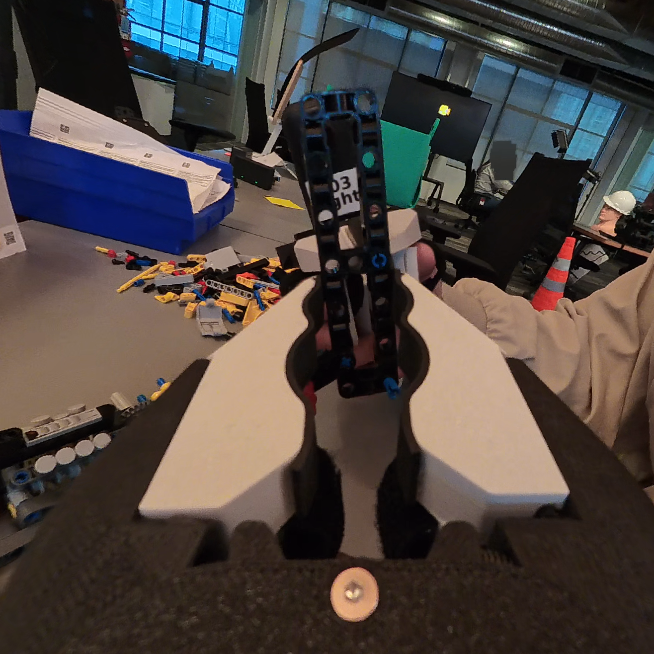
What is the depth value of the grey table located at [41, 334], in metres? 0.34m
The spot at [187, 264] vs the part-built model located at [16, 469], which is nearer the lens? the part-built model located at [16, 469]
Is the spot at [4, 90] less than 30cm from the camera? no
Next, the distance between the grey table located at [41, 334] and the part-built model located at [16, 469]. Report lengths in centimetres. 17cm
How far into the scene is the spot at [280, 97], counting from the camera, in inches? 56in
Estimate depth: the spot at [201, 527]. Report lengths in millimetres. 63mm
